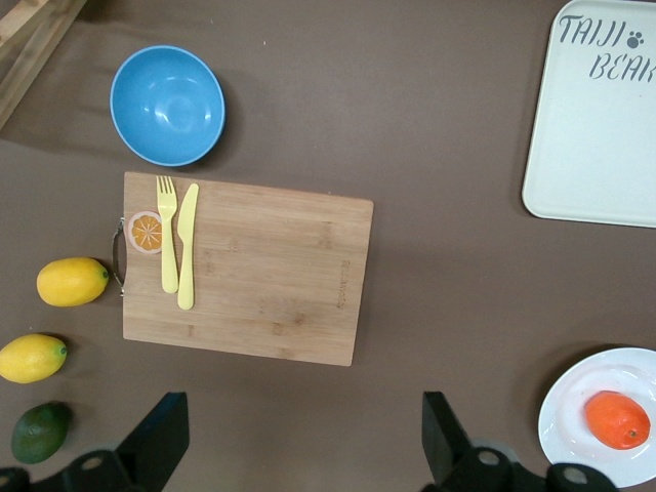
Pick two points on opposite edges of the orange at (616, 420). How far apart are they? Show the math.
Real size ≈ 7.2 cm
Endpoints: (598, 439), (635, 402)
Apparent size = √((635 - 598)² + (439 - 402)²) = 52 px
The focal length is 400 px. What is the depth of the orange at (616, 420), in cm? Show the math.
Distance from the camera = focal length · real size / apparent size = 400 · 7.2 / 52 = 55.4 cm
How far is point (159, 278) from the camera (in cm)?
54.6
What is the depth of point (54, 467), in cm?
62.6
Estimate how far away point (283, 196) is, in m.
0.522
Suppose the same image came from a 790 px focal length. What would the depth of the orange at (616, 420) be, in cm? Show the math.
Distance from the camera = focal length · real size / apparent size = 790 · 7.2 / 52 = 109.4 cm
